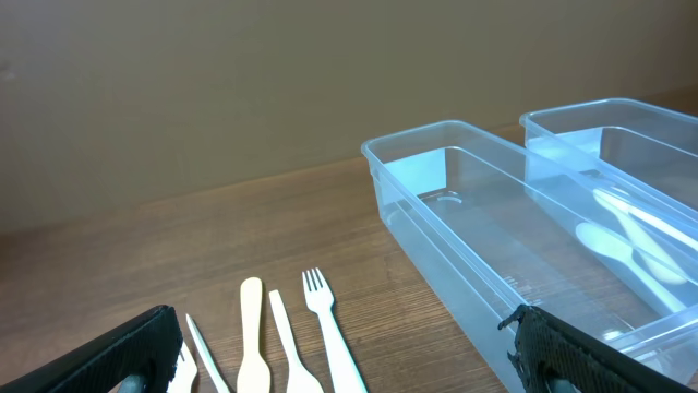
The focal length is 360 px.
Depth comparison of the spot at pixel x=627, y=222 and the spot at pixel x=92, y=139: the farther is the spot at pixel x=92, y=139.
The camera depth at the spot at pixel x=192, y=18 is 19.1 in.
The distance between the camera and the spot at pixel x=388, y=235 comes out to 16.7 in.
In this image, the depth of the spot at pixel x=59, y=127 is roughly 20.7 in.
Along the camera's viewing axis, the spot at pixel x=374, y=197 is 20.0 in out.
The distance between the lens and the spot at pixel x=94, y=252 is 19.5 in.
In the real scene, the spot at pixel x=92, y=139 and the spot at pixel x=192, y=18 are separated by 9.7 in, point to point.
